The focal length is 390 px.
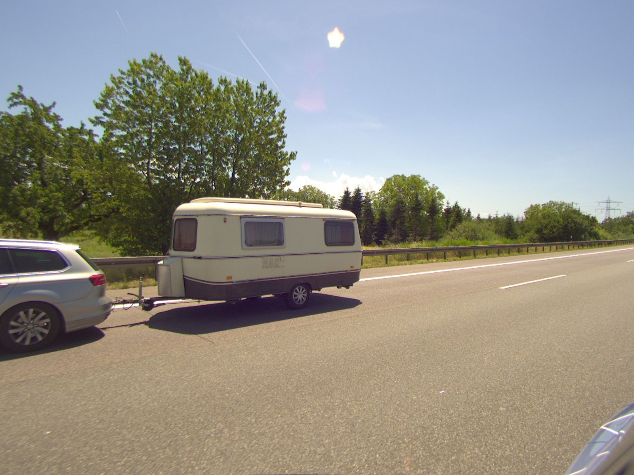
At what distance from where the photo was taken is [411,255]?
975 inches

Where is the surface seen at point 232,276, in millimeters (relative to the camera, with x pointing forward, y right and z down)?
(7023, -1532, 670)

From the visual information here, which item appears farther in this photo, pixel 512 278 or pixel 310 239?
pixel 512 278

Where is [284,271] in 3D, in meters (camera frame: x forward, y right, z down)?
(7.61, -0.63, 0.63)

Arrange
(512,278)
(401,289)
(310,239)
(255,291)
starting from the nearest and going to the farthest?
(255,291) < (310,239) < (401,289) < (512,278)

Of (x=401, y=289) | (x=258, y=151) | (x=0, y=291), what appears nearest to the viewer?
(x=0, y=291)

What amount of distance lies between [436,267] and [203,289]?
43.1 feet

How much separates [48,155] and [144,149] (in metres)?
6.90

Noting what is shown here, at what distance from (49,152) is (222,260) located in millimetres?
15707

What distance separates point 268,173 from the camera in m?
19.0

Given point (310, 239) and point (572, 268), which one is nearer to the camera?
point (310, 239)

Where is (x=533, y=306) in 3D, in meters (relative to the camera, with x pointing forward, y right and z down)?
(8.44, 4.49, 1.37)

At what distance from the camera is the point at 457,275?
14.6 m

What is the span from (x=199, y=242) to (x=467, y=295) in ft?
21.4

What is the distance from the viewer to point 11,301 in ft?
15.5

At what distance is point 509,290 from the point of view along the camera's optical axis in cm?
1071

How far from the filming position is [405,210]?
57.8 metres

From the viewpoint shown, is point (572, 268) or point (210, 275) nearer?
point (210, 275)

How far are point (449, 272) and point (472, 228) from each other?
23.2 metres

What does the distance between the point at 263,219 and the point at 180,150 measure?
997 cm

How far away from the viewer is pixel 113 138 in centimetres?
1469

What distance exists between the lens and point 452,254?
2815 cm

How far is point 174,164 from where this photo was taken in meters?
15.6
